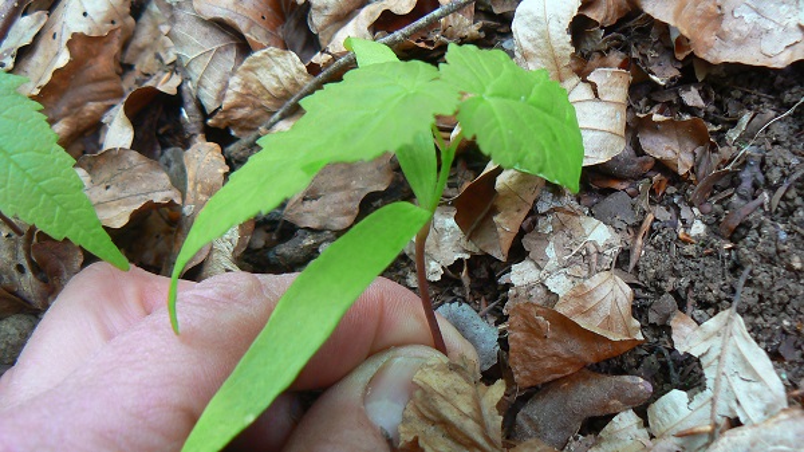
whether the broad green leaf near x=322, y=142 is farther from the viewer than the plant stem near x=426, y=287 nope
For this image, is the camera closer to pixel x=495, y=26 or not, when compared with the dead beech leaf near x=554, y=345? nope
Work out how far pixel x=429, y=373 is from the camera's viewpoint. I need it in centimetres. 19.2 centimetres
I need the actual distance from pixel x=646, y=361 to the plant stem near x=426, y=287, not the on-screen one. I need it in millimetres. 55 millimetres
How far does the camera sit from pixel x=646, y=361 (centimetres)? 20.5 centimetres
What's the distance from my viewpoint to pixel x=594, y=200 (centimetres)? 22.9 centimetres
